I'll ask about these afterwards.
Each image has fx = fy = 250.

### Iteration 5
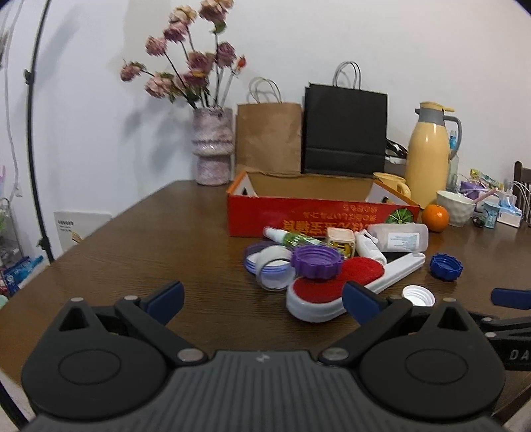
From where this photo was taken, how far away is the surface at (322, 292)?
The camera sees the surface at (322, 292) at a depth of 23 centimeters.

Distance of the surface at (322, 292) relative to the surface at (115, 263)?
The surface at (322, 292) lies at a distance from the surface at (115, 263) of about 28 centimeters.

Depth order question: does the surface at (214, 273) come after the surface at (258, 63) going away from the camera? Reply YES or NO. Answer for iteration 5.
NO

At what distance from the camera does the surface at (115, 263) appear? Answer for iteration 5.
The camera depth at the surface at (115, 263) is 31 centimeters.


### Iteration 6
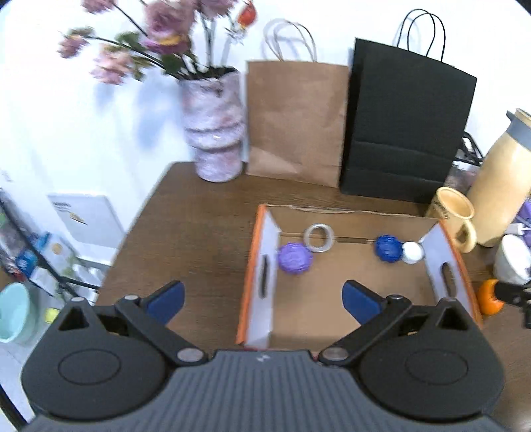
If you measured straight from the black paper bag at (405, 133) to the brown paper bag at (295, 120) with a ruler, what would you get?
Taking depth into account, the black paper bag at (405, 133) and the brown paper bag at (295, 120) are 23 centimeters apart.

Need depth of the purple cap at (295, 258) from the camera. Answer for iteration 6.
The distance from the camera to the purple cap at (295, 258) comes out to 38 centimeters.

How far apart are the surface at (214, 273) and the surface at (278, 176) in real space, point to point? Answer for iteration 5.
The estimated distance from the surface at (278, 176) to the surface at (214, 273) is 35 centimeters.

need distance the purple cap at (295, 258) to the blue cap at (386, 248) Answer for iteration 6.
The distance separating the purple cap at (295, 258) and the blue cap at (386, 248) is roughly 16 centimeters.

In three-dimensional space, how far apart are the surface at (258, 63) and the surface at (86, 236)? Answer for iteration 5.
The surface at (86, 236) lies at a distance from the surface at (258, 63) of about 106 centimeters.

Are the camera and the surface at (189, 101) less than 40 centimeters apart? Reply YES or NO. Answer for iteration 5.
NO

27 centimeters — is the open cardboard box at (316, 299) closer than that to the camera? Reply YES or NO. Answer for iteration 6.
NO

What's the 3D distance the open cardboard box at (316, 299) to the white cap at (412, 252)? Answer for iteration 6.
A straight line from the open cardboard box at (316, 299) to the white cap at (412, 252) would be 20 centimeters long.

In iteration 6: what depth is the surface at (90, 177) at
The surface at (90, 177) is at a depth of 74 centimeters.

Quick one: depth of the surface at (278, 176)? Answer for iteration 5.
The depth of the surface at (278, 176) is 59 centimeters.

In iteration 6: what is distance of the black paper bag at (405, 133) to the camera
The black paper bag at (405, 133) lies at roughly 41 centimeters from the camera.

